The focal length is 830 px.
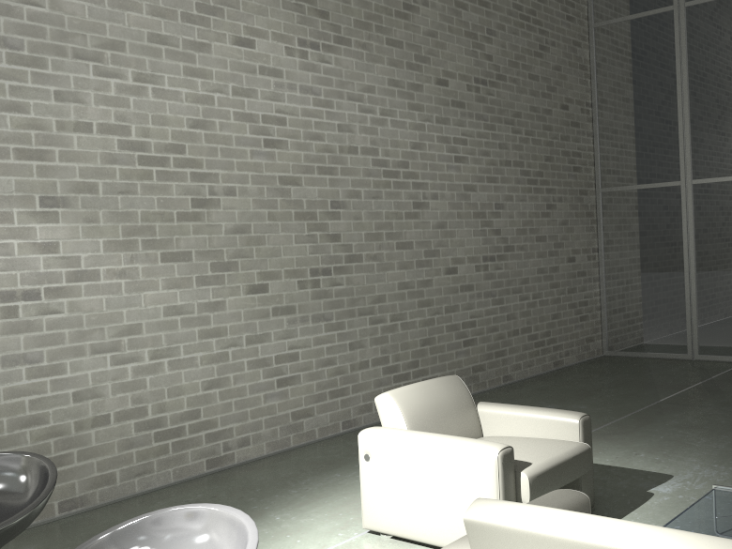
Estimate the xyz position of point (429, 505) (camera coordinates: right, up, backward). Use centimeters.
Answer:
(30, -109, -393)

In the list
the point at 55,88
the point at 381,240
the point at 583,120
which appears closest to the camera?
the point at 55,88

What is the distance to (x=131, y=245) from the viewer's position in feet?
16.8

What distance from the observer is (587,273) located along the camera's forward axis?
392 inches

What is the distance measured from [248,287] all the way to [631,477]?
9.17 ft

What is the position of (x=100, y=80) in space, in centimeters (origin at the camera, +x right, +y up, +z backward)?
(-160, 117, -499)

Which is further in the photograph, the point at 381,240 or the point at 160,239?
the point at 381,240

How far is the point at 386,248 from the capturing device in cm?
705

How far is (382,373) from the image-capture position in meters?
6.98

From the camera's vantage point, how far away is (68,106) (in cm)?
482

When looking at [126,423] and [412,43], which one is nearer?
[126,423]

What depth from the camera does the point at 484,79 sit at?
27.2ft

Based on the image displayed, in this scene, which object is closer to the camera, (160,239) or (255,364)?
(160,239)

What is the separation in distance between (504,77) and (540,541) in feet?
22.9

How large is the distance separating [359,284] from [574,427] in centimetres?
281

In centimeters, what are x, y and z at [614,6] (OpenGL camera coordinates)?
(293, 317, -987)

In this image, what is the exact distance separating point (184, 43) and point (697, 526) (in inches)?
164

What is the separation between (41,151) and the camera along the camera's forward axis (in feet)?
15.4

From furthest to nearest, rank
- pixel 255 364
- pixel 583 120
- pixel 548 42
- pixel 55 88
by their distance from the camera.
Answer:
pixel 583 120, pixel 548 42, pixel 255 364, pixel 55 88

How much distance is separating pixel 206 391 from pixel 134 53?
2.24 m

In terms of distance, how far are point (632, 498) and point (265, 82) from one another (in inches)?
146

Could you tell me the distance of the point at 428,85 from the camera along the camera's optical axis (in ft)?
24.8

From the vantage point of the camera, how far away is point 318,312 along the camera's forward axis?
21.0ft
